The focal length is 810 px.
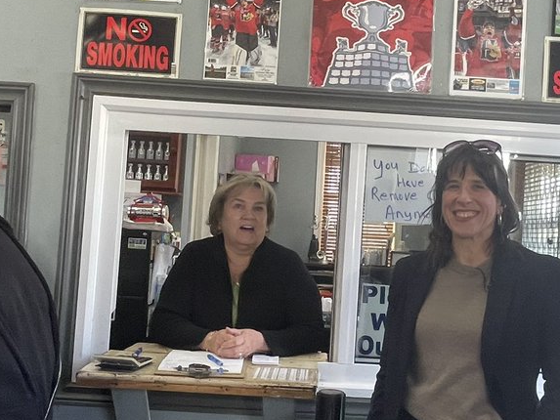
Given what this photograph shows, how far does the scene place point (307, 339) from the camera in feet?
8.80

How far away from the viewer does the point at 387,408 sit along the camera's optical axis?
187cm

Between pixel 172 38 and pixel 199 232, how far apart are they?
2.09 ft

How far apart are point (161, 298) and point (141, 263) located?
0.13 metres

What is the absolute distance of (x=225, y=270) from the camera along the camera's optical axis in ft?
8.77

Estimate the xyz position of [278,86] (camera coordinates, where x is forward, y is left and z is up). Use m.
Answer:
(2.62, 0.00, 0.40)

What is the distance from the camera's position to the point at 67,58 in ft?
8.75

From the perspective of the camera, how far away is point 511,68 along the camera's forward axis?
258 centimetres

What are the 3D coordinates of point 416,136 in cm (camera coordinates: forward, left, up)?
(264, -45, 24)

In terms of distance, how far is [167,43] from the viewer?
2.65 metres

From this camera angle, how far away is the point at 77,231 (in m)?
2.66

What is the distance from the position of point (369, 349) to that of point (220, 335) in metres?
0.49

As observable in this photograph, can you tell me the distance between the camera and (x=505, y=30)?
2587 mm

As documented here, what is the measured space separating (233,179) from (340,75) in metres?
0.49

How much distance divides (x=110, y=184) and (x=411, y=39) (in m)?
1.10

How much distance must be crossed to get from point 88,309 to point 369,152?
3.46 ft

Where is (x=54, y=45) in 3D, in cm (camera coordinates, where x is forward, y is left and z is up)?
(267, 72, 53)

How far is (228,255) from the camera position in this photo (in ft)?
8.77
